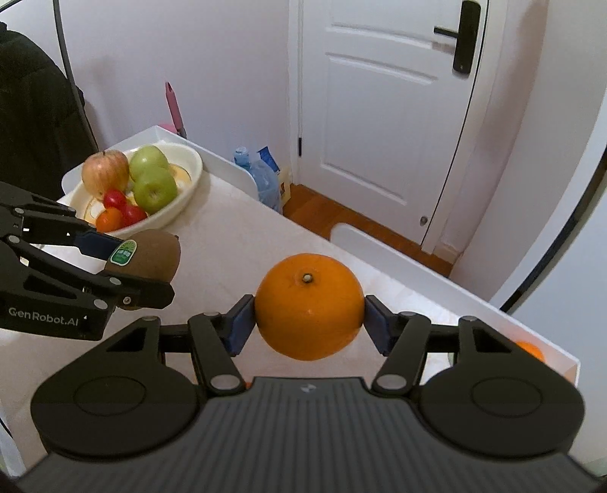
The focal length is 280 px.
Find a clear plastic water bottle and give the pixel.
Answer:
[262, 182]

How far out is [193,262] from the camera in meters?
0.255

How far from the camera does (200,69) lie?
32.93 inches

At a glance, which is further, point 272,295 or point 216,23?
point 216,23

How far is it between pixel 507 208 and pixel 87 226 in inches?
23.91

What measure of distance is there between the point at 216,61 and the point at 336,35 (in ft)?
1.588

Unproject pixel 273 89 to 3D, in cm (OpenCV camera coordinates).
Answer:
(-14.8, -65.0, 116.4)

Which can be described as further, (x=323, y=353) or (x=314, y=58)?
(x=314, y=58)

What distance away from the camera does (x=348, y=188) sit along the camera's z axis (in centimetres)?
138.0

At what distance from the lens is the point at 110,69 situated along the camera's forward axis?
58.3 cm

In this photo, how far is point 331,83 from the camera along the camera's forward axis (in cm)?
109.0

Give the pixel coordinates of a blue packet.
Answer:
(270, 157)

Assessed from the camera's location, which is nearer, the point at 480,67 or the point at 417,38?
the point at 480,67

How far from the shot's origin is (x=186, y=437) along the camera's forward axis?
38mm

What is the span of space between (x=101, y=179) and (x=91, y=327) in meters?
0.273

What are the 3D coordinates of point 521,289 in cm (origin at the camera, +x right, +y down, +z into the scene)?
(22.7, 6.0, 23.2)

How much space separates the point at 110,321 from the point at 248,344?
13.2 cm

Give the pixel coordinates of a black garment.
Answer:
(34, 110)

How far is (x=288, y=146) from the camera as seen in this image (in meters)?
1.447

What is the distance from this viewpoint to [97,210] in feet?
0.987
